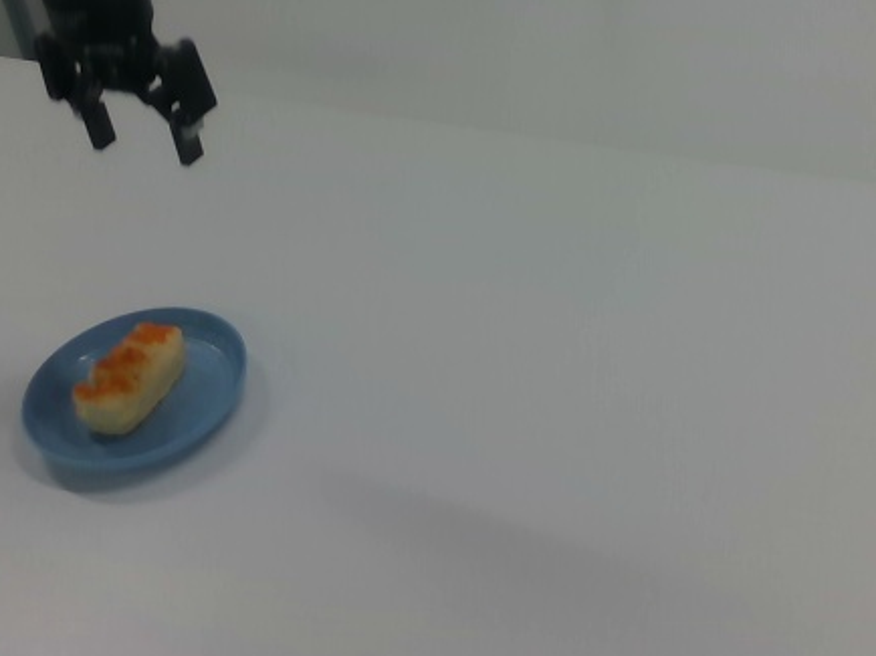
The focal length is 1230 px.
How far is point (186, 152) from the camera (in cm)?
95.0
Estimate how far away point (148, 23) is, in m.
0.911
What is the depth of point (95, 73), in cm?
93.9
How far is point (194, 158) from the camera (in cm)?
95.0
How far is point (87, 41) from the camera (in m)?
0.890
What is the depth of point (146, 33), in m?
0.909
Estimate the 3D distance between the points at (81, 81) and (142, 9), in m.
0.088
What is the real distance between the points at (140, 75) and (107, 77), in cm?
3.5
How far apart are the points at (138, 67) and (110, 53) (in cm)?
2.6
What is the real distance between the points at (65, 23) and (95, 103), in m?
0.114
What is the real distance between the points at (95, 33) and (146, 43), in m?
0.040
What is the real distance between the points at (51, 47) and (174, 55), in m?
0.124
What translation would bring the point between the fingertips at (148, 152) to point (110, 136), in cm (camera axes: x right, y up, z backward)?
-3.6, 1.4, -2.1
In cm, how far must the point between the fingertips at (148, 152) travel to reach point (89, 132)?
5.1
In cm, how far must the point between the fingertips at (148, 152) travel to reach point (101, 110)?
5.3
